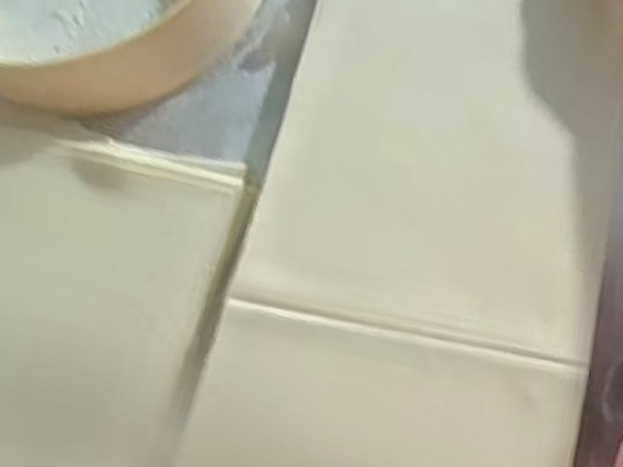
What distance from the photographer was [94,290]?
1.873 ft

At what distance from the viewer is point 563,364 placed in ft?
1.530

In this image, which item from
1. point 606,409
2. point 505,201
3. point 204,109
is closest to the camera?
point 606,409

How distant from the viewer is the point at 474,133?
55.8cm

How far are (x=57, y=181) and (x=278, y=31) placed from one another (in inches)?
8.64

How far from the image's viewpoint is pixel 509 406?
471 millimetres

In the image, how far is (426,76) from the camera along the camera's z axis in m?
0.575

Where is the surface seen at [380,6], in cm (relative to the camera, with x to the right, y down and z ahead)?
(5.8, -18.6, 59.1)

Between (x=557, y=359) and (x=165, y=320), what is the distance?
0.289m

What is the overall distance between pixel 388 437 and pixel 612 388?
0.558ft

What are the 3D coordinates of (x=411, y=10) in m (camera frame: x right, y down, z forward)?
(0.083, -0.183, 0.588)

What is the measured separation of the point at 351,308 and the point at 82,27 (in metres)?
0.345

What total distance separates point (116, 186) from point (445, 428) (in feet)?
0.994

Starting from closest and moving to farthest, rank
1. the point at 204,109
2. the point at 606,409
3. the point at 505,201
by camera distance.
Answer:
the point at 606,409
the point at 505,201
the point at 204,109

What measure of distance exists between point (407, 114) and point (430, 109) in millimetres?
19

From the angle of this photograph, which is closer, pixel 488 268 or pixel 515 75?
pixel 488 268

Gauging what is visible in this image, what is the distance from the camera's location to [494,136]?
55.4 centimetres

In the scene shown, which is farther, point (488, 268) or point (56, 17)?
point (56, 17)

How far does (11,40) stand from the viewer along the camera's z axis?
26.98 inches

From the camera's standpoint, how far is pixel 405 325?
495mm

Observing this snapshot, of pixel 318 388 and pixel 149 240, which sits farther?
pixel 149 240

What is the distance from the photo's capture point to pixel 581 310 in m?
0.485

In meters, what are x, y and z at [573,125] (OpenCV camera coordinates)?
(0.208, -0.087, 0.547)
